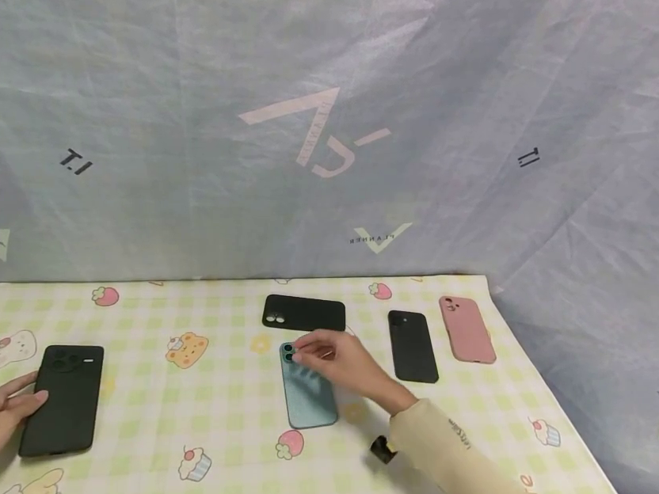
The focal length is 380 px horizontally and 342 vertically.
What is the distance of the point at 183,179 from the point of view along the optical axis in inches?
18.25

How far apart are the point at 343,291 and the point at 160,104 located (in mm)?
500

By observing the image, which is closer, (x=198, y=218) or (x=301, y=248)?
(x=198, y=218)

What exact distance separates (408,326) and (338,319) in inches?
5.09

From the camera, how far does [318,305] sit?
709mm

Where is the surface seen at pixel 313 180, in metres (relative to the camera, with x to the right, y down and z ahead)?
(-0.023, -0.103, 0.515)

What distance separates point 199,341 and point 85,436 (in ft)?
0.650

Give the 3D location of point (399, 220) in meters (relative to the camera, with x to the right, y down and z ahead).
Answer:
(0.121, -0.053, 0.665)

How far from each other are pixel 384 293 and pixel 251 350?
0.959 feet

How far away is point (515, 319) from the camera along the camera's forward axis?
783 mm

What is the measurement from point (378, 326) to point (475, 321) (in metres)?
0.194

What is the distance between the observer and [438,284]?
0.800 m

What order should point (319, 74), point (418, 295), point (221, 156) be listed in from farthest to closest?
point (418, 295)
point (221, 156)
point (319, 74)

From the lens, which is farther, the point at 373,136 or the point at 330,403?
the point at 330,403

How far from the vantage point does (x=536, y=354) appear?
759mm

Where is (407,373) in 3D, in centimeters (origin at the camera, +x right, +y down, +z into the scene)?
(12.6, 23.0, 63.4)

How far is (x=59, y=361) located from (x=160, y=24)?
1.680ft

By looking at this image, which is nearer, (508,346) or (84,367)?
(84,367)

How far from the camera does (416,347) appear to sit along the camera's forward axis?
2.210 feet

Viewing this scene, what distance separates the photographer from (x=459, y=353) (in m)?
0.681

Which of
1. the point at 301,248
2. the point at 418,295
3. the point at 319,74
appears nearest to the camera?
the point at 319,74

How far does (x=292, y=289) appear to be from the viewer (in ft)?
2.372

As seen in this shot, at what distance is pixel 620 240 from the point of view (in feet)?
1.879
